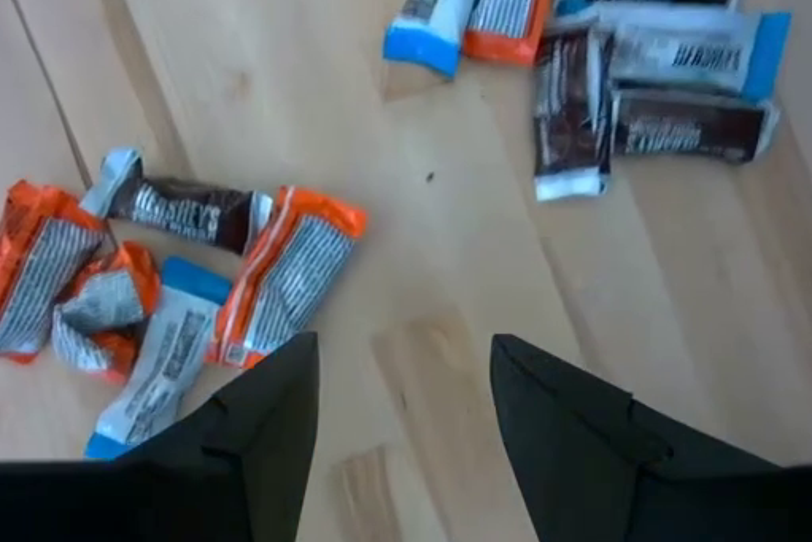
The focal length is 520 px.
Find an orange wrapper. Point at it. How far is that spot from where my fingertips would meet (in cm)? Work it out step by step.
Where the fingertips would meet: at (408, 355), depth ≈ 11.0 cm
Orange wrapper: at (312, 234), depth ≈ 21.1 cm
Ahead = object depth - fingertip depth = 21.1 - 11.0 = 10.1 cm
Right of the fingertips ≈ -3.0 cm
Down from the fingertips ≈ -3.2 cm
Distance = sqrt(ahead^2 + right^2 + down^2) = sqrt(10.1^2 + (-3.0)^2 + (-3.2)^2) = 11.0 cm
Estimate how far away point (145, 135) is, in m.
0.224
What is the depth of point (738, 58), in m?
0.213
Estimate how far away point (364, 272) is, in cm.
22.7
